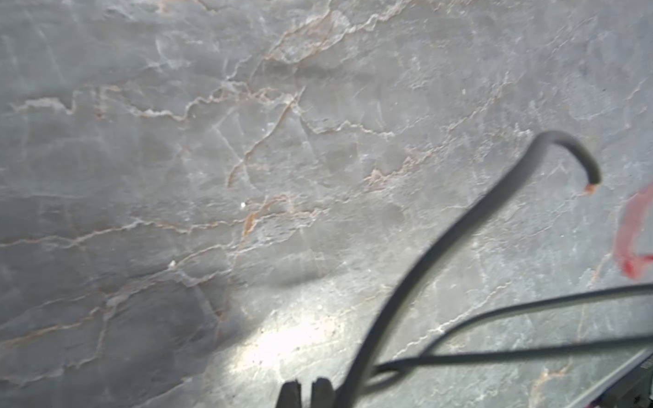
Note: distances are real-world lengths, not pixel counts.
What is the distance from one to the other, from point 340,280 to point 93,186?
10.5 centimetres

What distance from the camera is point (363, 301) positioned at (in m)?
0.154

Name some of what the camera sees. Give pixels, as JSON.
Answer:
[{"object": "black cable", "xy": [431, 260]}]

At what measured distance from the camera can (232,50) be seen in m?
0.126

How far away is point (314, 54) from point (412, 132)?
0.066 meters

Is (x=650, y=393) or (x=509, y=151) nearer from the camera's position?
(x=509, y=151)

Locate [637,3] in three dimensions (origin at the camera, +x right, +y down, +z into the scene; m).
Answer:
(0.294, -0.178, 0.336)

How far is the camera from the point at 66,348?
92 millimetres

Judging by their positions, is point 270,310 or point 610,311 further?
point 610,311

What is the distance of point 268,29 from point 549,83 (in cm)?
22.0

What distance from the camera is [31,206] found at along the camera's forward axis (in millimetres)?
90

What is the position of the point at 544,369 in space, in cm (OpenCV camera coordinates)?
(15.7, 11.3, 23.5)

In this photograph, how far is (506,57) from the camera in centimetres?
22.2

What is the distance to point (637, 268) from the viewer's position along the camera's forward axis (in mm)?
323

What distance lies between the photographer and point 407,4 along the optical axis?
17.7 cm

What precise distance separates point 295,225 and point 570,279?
9.46 inches

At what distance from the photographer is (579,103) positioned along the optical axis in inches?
10.71

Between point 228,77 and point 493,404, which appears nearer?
point 228,77
